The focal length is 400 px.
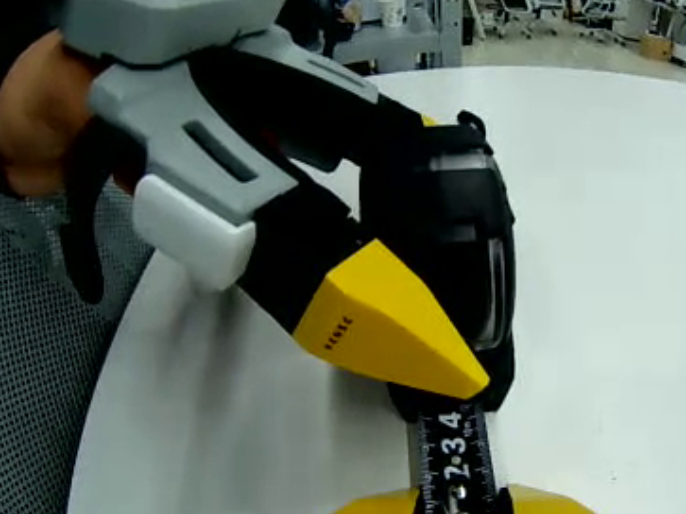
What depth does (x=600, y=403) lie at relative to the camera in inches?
4.77

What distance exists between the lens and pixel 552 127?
0.975 feet

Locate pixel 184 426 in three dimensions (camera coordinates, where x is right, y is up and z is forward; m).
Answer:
(-0.075, -0.071, 0.159)

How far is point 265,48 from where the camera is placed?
0.15 m

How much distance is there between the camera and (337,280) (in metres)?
0.09

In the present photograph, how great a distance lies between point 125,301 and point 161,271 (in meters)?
0.04

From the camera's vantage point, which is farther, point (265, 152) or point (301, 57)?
point (301, 57)

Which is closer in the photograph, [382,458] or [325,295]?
[325,295]

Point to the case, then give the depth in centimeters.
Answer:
(454, 242), 9.7 centimeters

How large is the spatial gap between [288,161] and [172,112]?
37mm

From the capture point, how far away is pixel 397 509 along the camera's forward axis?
0.08m

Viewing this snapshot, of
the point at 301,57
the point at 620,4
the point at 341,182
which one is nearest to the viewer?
the point at 301,57

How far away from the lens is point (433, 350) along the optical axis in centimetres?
9.3

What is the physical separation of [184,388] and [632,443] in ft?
0.63

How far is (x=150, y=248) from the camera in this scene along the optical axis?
0.926ft

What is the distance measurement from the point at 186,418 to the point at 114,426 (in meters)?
0.05

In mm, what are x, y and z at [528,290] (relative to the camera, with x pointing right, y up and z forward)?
(85, -15, 172)

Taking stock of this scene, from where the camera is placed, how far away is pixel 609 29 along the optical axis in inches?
140.48
